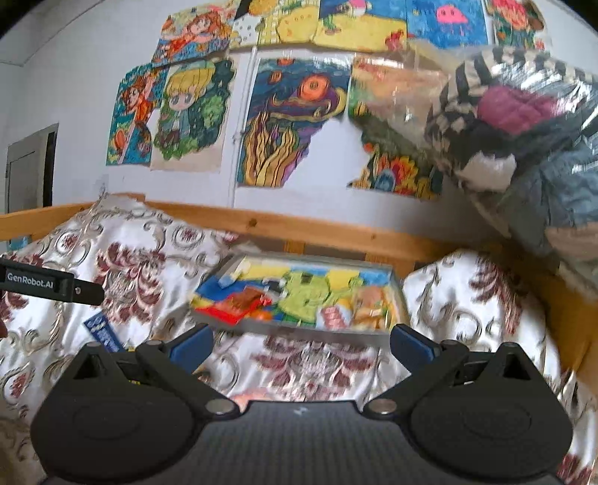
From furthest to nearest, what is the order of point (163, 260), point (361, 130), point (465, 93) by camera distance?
point (361, 130), point (163, 260), point (465, 93)

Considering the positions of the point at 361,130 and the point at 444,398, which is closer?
the point at 444,398

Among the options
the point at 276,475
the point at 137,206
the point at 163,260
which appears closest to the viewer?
the point at 276,475

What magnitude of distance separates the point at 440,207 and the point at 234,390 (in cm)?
59.8

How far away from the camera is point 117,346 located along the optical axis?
12.93 inches

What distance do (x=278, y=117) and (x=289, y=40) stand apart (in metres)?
0.241

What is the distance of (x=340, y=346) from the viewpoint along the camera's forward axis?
1.271ft

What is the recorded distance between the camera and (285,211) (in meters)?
0.695

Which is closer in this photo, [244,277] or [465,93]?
[465,93]

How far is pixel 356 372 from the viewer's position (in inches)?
13.82

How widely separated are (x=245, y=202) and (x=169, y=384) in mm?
680

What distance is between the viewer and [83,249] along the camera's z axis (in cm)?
40.1

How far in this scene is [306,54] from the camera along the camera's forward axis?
23.25 inches

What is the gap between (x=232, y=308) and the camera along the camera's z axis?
0.415 m

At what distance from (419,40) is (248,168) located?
1.731 ft

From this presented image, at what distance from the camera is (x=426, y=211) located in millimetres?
626

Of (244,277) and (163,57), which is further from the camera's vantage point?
(163,57)

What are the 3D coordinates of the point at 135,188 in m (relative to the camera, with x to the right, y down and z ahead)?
(-0.542, -0.229, 0.765)

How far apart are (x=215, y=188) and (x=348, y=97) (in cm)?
42.4

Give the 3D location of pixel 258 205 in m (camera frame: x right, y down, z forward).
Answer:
(-0.111, -0.138, 0.703)

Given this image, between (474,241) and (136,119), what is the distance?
108.2 centimetres

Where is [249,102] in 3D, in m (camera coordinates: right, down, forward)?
(-0.140, -0.416, 0.648)

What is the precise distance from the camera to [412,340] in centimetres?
10.5
